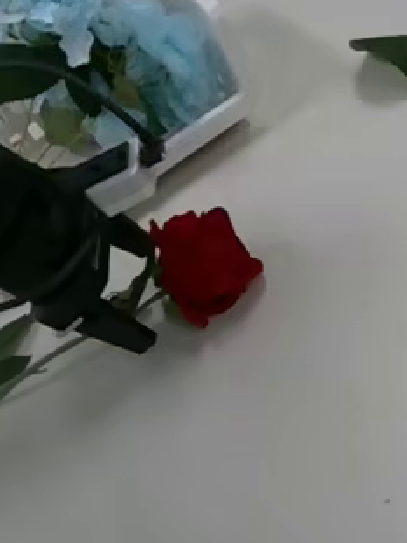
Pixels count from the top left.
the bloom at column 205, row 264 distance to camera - 49 centimeters
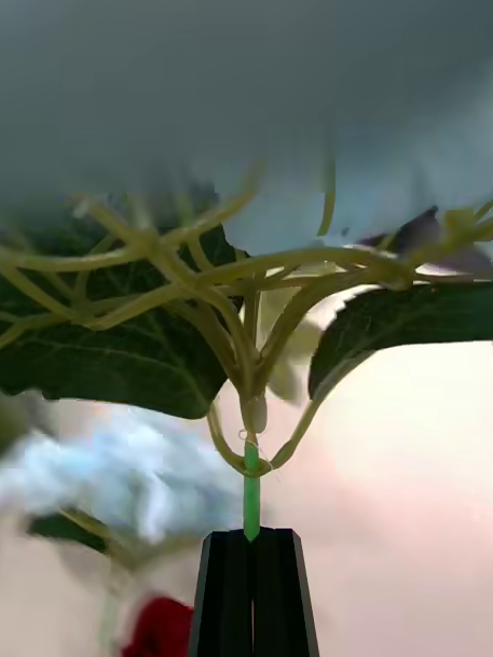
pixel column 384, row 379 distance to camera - 31 centimeters
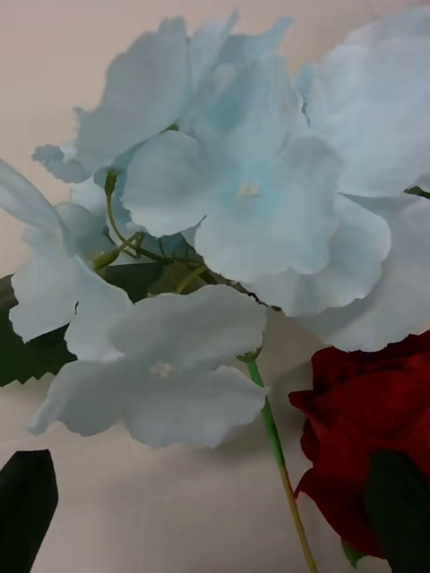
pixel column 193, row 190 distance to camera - 7 centimeters
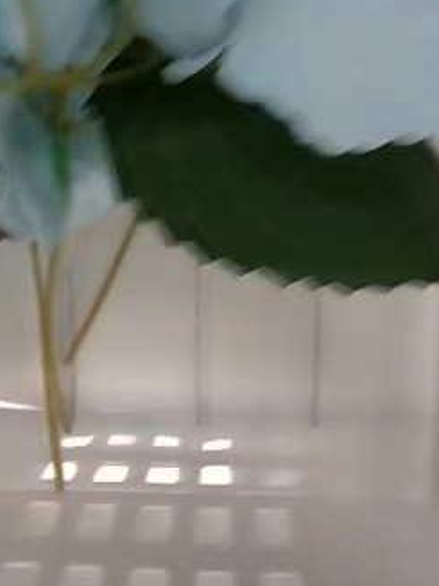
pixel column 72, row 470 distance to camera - 33 centimeters
